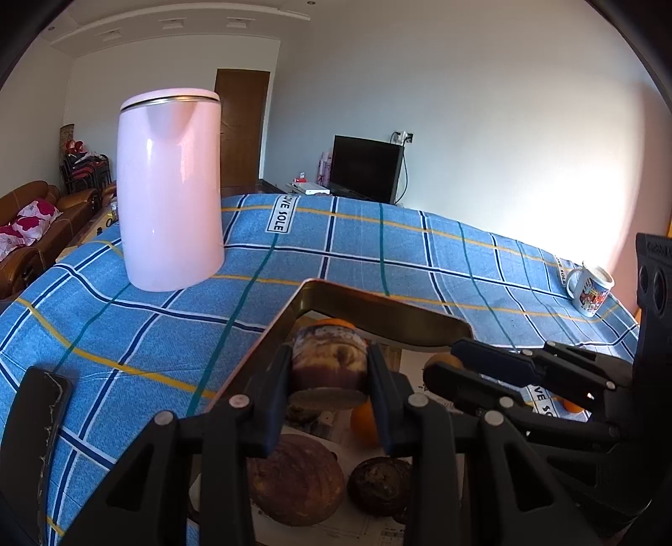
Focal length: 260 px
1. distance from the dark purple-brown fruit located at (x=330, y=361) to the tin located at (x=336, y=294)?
0.129 m
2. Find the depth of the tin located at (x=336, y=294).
0.221 m
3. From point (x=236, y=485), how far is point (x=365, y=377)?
0.066 m
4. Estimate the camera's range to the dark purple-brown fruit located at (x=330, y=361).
0.095 m
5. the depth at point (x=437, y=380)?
0.115 m
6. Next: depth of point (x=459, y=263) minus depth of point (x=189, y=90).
0.216 m
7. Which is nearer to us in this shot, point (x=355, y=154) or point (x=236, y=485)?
point (x=236, y=485)
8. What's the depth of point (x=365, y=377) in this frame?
0.098 m
